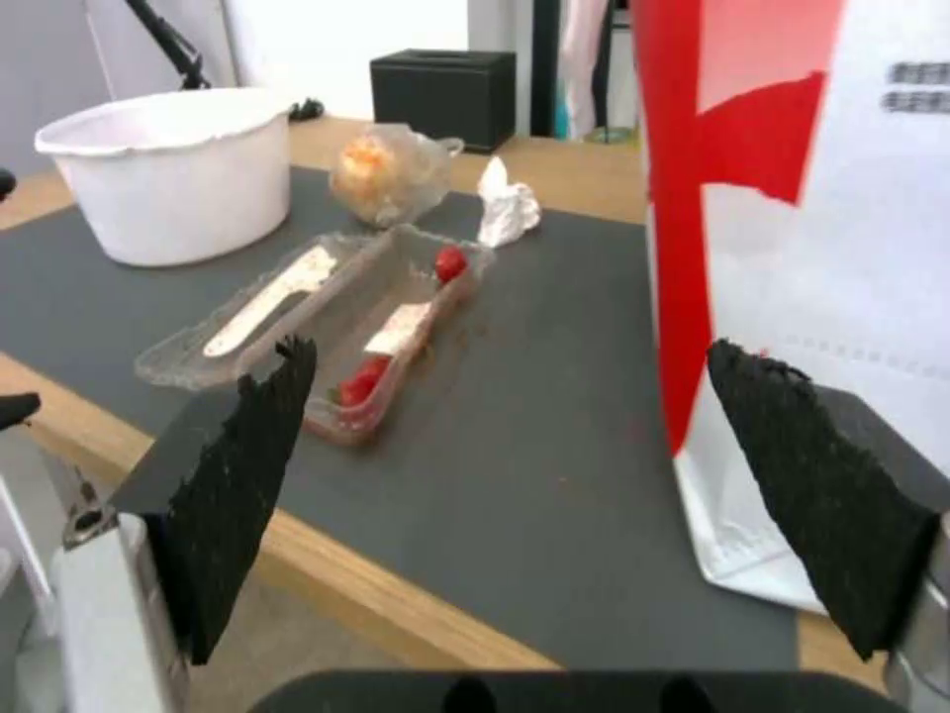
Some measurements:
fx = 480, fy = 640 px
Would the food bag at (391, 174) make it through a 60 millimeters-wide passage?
No.

